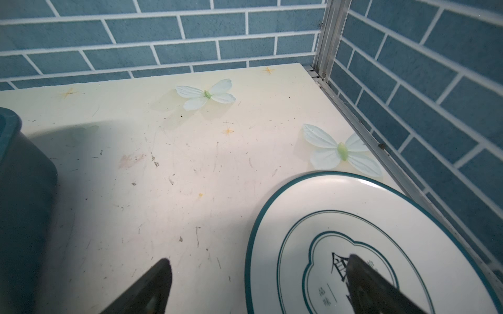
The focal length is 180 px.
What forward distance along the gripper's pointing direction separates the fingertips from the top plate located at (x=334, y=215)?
about 8.0 cm
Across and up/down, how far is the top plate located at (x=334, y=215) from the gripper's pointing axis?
right: 8.4 cm / down: 4.0 cm
